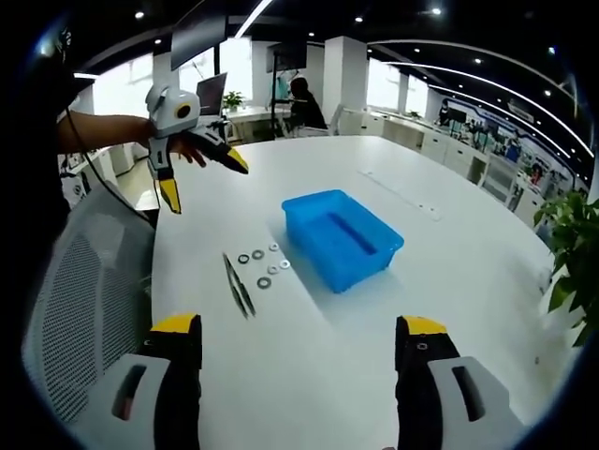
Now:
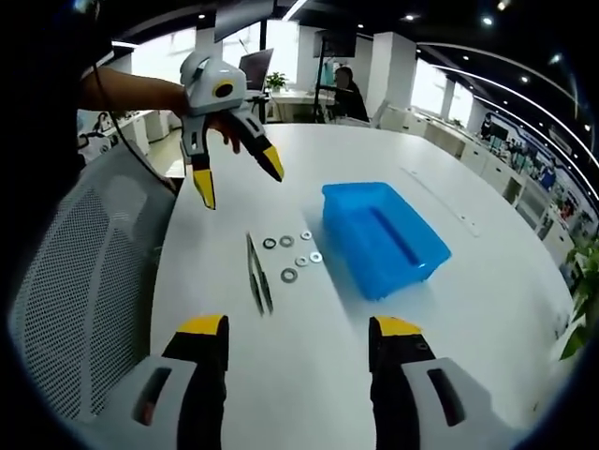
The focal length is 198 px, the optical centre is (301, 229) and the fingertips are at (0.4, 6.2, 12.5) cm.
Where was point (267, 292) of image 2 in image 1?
[248, 300]
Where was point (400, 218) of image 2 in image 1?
[355, 218]
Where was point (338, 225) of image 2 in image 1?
[300, 234]
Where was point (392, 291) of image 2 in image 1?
[356, 282]
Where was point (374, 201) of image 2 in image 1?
[331, 206]
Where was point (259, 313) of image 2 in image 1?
[245, 319]
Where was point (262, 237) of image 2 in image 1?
[236, 254]
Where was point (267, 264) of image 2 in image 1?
[244, 276]
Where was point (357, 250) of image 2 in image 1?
[319, 252]
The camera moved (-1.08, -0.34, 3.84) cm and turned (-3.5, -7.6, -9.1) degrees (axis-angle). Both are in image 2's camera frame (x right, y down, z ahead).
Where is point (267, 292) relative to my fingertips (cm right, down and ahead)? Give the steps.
Same point in image 1: (248, 300)
Lens distortion: too large to triangulate
Depth ≈ 20.7 cm
Right of the camera ≈ -3.7 cm
Down from the camera ≈ 6.9 cm
From the fingertips = (right, down, depth) - fingertips = (-3.7, 6.9, 20.7) - (0.4, 6.2, 12.5) = (-4.1, 0.7, 8.2) cm
Would the fingertips close on that exact spot? no
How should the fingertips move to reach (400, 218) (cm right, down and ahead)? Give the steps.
Same point in image 1: (355, 218)
Lens distortion: too large to triangulate
Depth ≈ 27.9 cm
Right of the camera ≈ 15.2 cm
Down from the camera ≈ -1.6 cm
From the fingertips = (right, down, depth) - fingertips = (15.2, -1.6, 27.9) - (0.4, 6.2, 12.5) = (14.8, -7.8, 15.4) cm
Would the fingertips close on that exact spot? no
